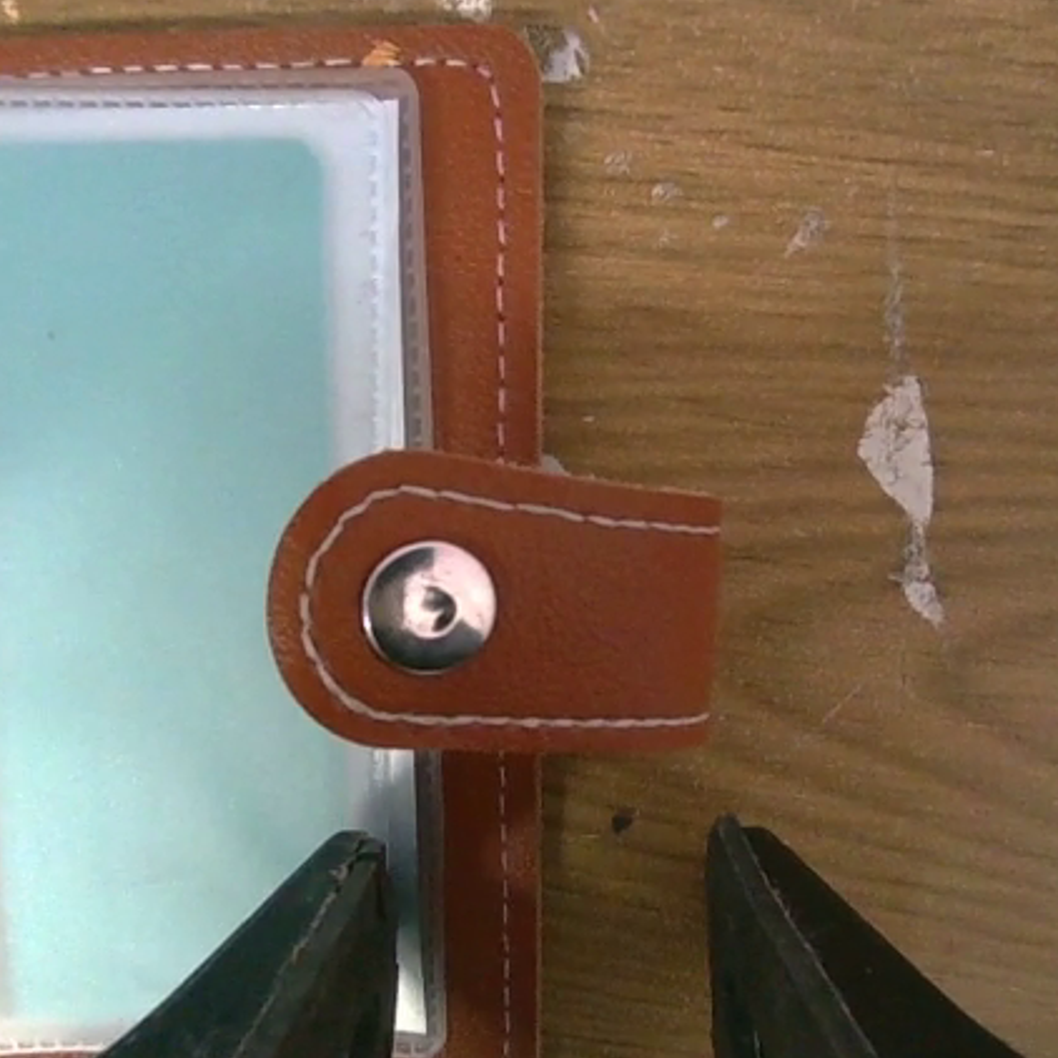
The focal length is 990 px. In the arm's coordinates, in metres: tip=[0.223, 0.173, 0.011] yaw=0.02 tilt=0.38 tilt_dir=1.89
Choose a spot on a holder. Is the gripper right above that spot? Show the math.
Holder: pixel (490, 246)
Where the gripper would land: (552, 887)
Gap right in the image ≈ -0.004 m
Gap up in the image ≈ 0.061 m
Image right, in the arm's axes = (cos(yaw), sin(yaw)) = (cos(0.02), sin(0.02)) = (1.000, 0.020)
Image up, in the arm's axes = (-sin(yaw), cos(yaw)) = (-0.020, 1.000)
Move = gap right × image right + gap up × image up = -0.004 × (1.000, 0.020) + 0.061 × (-0.020, 1.000) = (-0.005, 0.061) m
Goal = tip + move = (0.223, 0.173) + (-0.005, 0.061) = (0.218, 0.234) m
Distance to move = √((-0.005)² + 0.061²) = 0.061 m
Lined up (within 0.02 m)? 0.061 ≥ 0.02, so no
